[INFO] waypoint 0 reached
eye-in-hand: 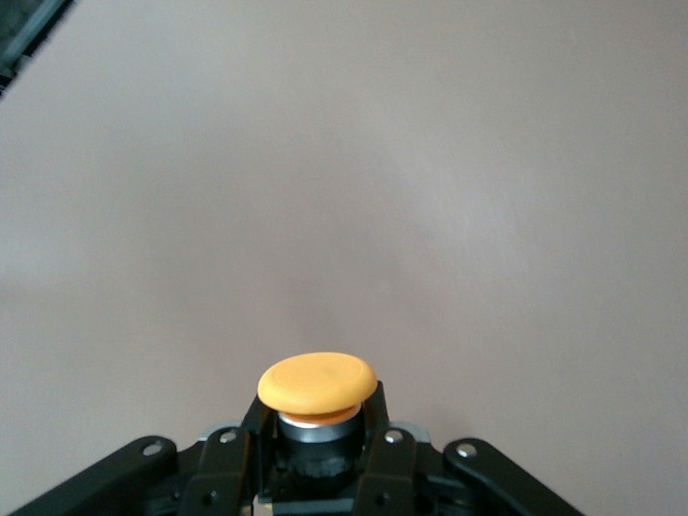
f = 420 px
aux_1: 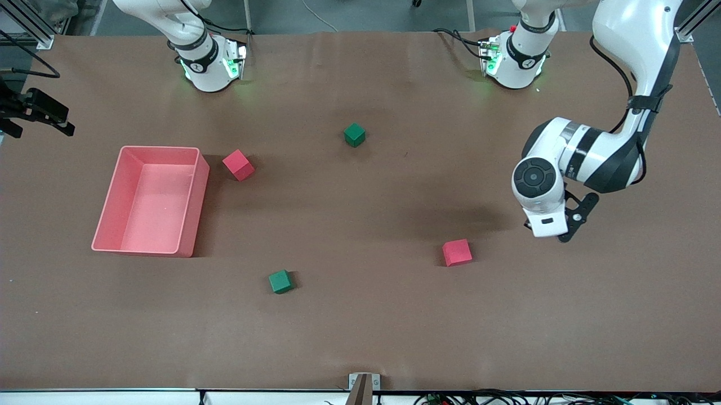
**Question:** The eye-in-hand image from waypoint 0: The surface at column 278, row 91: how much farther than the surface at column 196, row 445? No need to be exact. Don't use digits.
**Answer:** Twenty-seven centimetres.

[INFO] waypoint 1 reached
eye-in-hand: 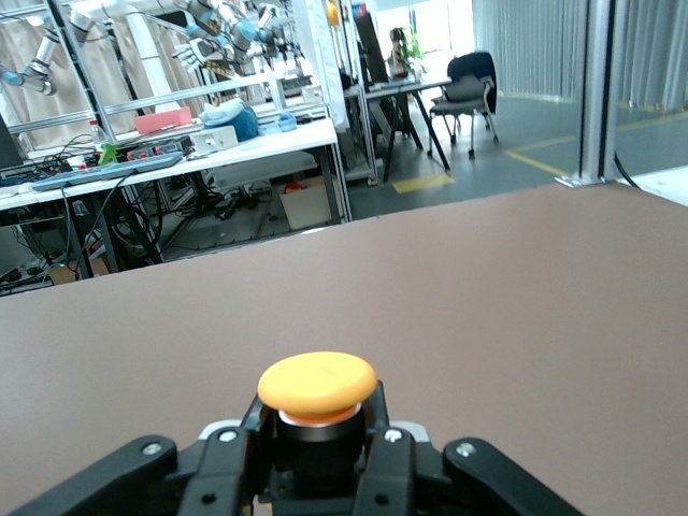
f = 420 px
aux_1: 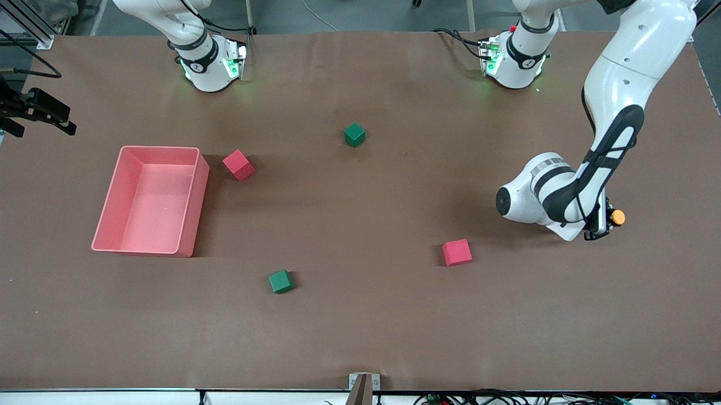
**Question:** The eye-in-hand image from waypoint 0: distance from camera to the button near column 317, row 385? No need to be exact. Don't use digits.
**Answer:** Thirteen centimetres.

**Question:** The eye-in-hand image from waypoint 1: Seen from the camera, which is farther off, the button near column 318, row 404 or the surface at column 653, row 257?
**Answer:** The surface at column 653, row 257.

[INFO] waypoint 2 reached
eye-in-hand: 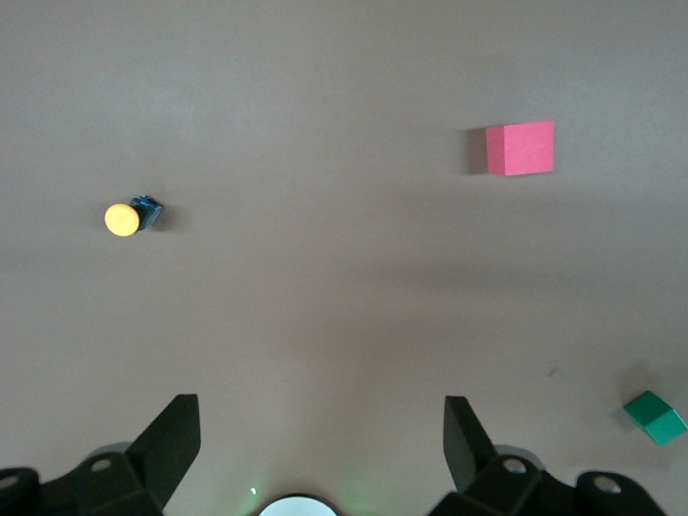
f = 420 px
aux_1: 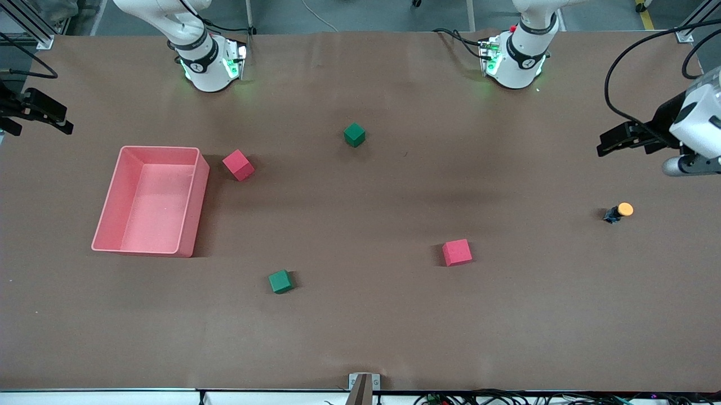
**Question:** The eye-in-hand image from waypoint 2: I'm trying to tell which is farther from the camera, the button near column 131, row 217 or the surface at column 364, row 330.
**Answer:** The surface at column 364, row 330.

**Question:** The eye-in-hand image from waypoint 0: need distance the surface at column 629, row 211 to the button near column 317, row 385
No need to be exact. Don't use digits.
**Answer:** Twenty-three centimetres.

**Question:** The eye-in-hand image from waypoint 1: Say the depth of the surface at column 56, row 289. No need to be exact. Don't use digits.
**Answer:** Sixty-three centimetres.

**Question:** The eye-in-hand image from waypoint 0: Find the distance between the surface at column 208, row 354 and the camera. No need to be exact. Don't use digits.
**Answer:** Thirty-seven centimetres.

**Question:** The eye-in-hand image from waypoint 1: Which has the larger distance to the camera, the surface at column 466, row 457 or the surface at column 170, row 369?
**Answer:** The surface at column 170, row 369.

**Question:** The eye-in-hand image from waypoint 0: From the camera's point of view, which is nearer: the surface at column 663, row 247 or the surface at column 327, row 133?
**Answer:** The surface at column 663, row 247.

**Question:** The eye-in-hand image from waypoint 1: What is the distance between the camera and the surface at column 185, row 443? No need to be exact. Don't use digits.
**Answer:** Thirty centimetres.

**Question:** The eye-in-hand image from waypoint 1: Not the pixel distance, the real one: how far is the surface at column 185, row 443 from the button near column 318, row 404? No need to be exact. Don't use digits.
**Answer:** Twenty-three centimetres.

